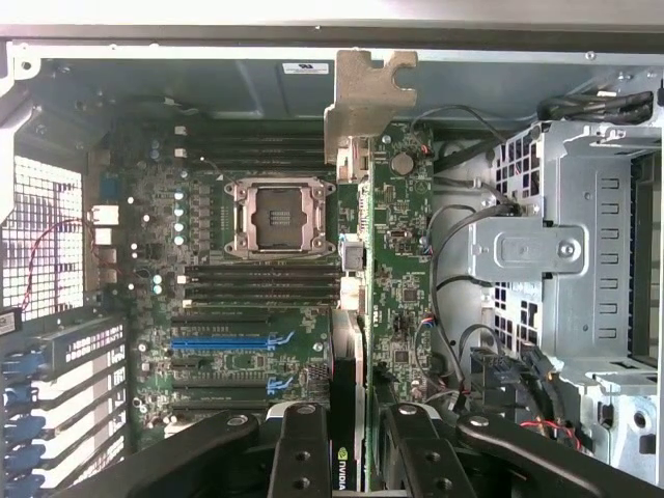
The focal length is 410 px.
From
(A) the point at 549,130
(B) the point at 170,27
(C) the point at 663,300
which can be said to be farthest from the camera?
(A) the point at 549,130

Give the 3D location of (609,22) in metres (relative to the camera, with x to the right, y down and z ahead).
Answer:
(0.165, -0.137, 0.240)

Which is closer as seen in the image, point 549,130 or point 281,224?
point 549,130

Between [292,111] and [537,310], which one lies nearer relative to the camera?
[537,310]

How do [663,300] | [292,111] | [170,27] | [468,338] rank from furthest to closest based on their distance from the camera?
[468,338], [292,111], [663,300], [170,27]

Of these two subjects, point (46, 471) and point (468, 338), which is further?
point (468, 338)

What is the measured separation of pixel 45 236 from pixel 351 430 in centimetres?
28.0

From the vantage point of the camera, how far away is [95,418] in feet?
1.081

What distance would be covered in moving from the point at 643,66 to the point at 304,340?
12.94 inches

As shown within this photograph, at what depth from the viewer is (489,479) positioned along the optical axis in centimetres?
9.3

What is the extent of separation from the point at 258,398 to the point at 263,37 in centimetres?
30.4

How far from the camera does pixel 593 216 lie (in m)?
0.306

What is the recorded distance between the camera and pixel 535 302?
317 millimetres

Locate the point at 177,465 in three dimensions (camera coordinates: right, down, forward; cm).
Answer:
(-3.0, 4.2, 8.0)

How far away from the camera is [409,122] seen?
38.1 cm

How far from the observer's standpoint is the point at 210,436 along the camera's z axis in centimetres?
9.1

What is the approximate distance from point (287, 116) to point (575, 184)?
9.61 inches

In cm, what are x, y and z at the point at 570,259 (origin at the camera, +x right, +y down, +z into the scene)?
(18.0, 0.5, 30.6)

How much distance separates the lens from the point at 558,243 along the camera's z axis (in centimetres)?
30.6

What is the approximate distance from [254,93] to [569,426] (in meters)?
0.350

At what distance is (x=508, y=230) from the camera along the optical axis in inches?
11.98

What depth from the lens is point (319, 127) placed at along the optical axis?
0.379 m

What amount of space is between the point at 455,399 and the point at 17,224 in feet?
1.197
